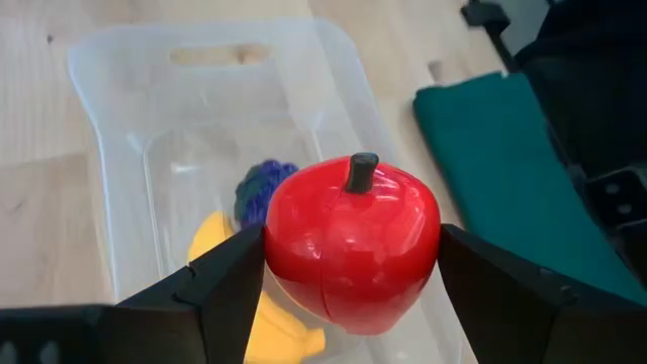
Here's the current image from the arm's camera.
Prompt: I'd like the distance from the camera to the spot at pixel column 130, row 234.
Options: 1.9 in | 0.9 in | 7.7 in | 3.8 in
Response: 7.7 in

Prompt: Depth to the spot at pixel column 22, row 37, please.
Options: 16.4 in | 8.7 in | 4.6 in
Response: 8.7 in

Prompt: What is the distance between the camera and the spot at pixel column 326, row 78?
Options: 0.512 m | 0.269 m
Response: 0.269 m

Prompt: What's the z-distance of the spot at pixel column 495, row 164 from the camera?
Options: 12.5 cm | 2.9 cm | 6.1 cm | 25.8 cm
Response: 25.8 cm

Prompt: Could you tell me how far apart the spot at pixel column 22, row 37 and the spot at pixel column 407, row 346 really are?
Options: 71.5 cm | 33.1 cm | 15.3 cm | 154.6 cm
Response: 33.1 cm

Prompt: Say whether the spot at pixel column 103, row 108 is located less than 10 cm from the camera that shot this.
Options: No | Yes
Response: No

